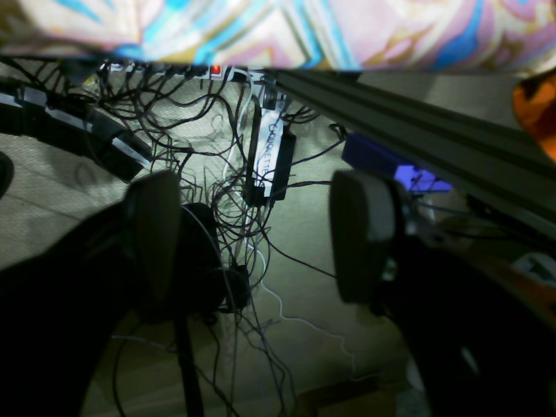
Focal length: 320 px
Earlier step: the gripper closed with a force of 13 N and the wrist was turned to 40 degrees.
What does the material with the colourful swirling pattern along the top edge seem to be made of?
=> Patterned fabric
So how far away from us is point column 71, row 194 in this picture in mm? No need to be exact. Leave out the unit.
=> 770
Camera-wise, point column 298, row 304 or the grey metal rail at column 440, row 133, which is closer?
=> grey metal rail at column 440, row 133
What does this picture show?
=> It shows a messy tangle of cables and electronic gear on a floor, seen past the dark fingers of a gripper.
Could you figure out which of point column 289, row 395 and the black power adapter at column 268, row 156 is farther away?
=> point column 289, row 395
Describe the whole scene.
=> The camera looks over a cluttered floor covered in tangled black and white cables, with dark devices among them. A long grey rail runs diagonally on the right near a blue-purple object, and colourful patterned material crosses the top. Two dark, blurry gripper fingers stick into the view from below.
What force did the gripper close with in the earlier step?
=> 13 N
